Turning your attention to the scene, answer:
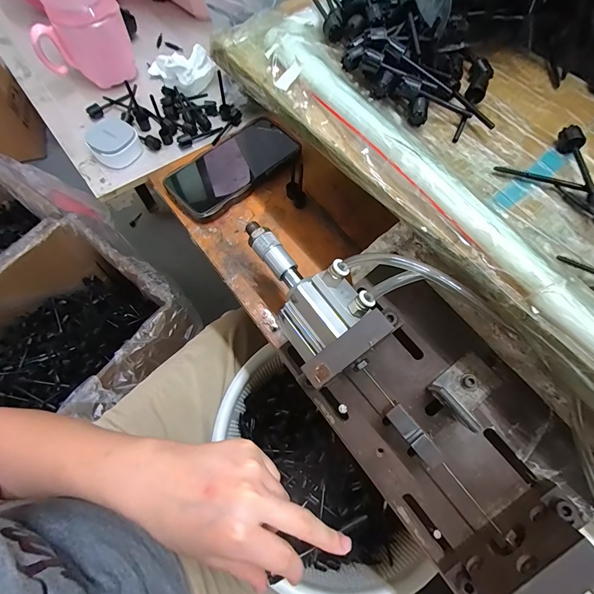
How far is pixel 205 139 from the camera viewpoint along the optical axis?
0.434 metres

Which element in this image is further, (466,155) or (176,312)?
(176,312)

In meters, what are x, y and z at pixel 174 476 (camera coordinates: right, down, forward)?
(-0.082, 0.120, 0.221)

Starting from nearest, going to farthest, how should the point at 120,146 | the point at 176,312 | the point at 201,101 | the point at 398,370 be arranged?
1. the point at 398,370
2. the point at 120,146
3. the point at 201,101
4. the point at 176,312

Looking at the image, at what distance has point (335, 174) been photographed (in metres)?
0.424

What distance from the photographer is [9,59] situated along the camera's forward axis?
18.24 inches

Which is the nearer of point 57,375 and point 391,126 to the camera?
point 391,126

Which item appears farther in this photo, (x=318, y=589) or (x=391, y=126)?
(x=318, y=589)

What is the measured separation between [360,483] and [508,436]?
0.237 metres

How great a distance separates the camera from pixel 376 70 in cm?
25.8

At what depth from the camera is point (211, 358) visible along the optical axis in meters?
0.497

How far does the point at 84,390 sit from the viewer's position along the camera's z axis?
55.9cm

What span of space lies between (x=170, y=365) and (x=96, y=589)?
0.893 ft

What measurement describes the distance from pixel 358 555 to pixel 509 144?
0.527m

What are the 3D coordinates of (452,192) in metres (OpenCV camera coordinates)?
(0.105, -0.070, 0.223)

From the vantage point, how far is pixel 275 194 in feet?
1.315

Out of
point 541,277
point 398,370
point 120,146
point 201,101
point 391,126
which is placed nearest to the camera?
point 541,277

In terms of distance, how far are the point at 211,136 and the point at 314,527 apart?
444 mm

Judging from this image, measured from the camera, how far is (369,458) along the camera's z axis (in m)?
0.280

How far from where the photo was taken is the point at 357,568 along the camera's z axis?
1.505 feet

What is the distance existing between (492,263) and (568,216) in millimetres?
86

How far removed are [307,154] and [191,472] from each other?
1.234ft

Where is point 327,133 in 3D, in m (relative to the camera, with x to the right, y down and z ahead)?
(0.024, -0.131, 0.265)
